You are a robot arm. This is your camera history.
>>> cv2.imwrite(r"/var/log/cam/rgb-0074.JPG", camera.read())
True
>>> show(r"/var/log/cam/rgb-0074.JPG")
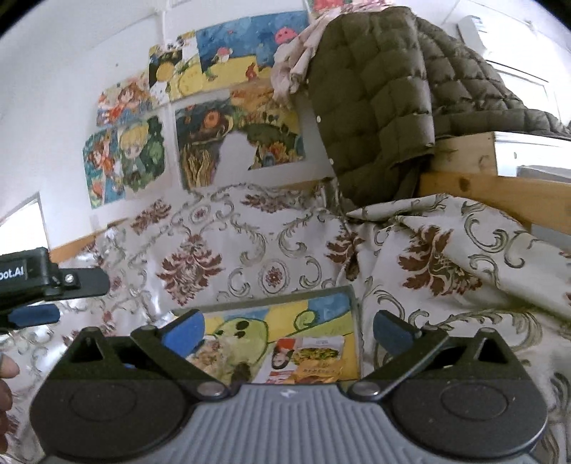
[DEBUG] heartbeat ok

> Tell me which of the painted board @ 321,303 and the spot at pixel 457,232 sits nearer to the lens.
the spot at pixel 457,232
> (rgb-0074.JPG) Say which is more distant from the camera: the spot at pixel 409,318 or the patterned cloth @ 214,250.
the patterned cloth @ 214,250
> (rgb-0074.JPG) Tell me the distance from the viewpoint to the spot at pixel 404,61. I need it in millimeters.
429 millimetres
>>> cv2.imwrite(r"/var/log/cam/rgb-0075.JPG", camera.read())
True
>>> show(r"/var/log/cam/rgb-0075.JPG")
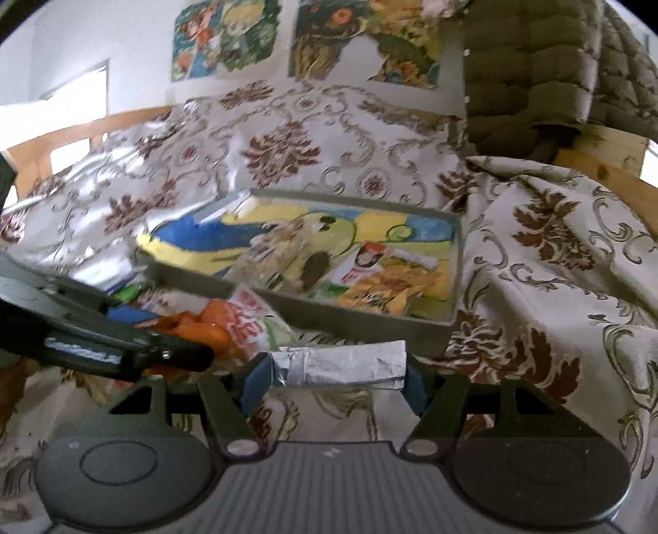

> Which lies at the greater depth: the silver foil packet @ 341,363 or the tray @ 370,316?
the tray
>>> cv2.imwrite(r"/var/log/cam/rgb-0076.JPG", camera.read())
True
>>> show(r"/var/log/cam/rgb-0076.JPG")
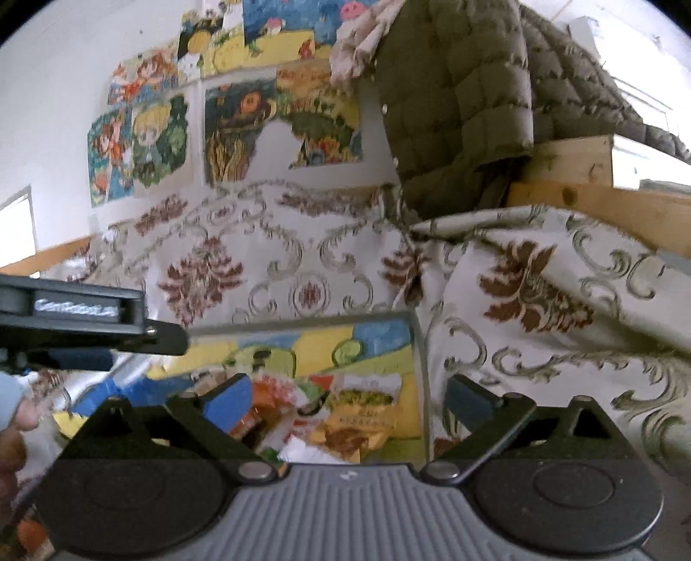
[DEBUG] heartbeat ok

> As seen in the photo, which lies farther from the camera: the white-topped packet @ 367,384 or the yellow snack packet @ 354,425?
the white-topped packet
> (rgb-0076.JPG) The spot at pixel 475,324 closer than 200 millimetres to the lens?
no
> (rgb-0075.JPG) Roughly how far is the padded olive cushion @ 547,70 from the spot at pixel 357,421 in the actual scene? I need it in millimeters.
644 millimetres
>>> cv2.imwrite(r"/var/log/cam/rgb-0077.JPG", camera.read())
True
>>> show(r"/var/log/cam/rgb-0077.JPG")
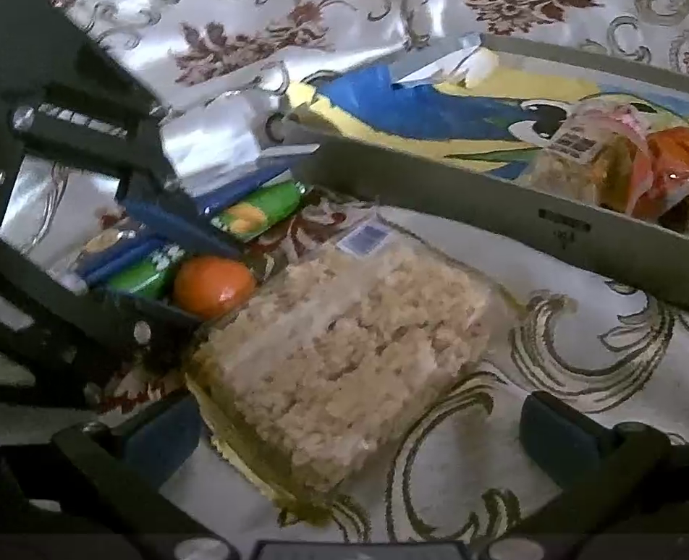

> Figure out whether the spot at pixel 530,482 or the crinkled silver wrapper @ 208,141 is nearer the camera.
the spot at pixel 530,482
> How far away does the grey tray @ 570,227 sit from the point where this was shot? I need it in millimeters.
205 millimetres
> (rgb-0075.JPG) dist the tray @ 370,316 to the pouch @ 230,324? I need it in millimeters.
99 millimetres
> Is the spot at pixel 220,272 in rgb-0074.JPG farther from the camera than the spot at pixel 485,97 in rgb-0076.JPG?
yes
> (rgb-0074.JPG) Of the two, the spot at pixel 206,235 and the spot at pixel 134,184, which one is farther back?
the spot at pixel 134,184
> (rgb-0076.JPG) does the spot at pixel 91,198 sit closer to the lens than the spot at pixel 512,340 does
no
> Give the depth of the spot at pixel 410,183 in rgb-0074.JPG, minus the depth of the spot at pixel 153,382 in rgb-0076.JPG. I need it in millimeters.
194 millimetres
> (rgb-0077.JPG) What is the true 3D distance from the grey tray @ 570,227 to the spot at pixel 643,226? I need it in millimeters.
31 millimetres
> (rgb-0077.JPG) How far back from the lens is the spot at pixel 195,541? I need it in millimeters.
59 millimetres
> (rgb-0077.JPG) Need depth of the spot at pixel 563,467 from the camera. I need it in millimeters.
107 millimetres
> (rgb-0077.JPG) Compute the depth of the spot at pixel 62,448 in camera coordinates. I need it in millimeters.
78 millimetres
